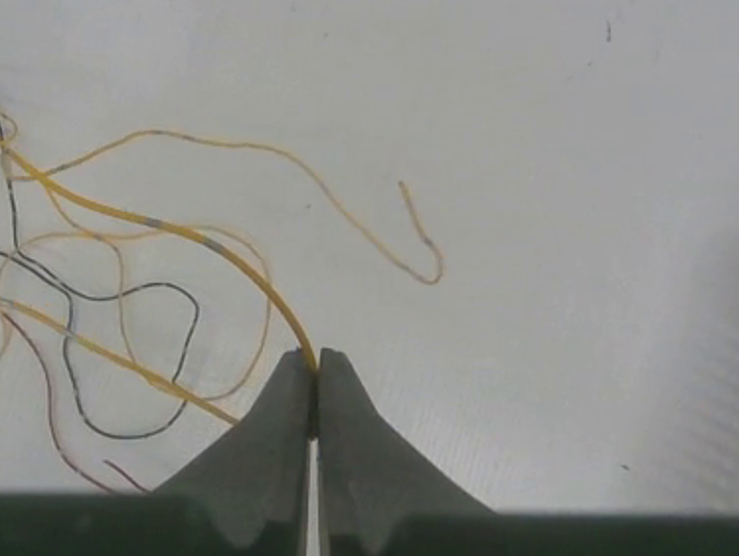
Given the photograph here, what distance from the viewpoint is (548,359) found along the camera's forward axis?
42.0 cm

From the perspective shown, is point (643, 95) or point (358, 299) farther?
point (643, 95)

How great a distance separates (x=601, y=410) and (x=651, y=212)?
0.373ft

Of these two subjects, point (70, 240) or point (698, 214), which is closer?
point (70, 240)

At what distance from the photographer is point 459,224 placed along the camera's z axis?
1.406ft

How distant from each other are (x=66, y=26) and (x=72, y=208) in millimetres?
109

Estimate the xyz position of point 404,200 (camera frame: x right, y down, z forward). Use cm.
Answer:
(1.9, -4.3, 42.8)

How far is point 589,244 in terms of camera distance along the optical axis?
433mm

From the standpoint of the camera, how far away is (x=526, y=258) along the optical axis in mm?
428

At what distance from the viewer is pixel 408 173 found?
43.1 cm

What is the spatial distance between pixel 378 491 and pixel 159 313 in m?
0.34

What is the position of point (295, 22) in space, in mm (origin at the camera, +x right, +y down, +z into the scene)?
(-43, -148, 442)

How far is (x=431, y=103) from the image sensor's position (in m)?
0.44

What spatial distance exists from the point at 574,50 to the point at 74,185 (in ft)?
0.96

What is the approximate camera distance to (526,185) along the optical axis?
436 millimetres

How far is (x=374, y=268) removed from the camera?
1.379 ft

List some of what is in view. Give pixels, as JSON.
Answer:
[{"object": "yellow cable", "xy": [176, 236]}]
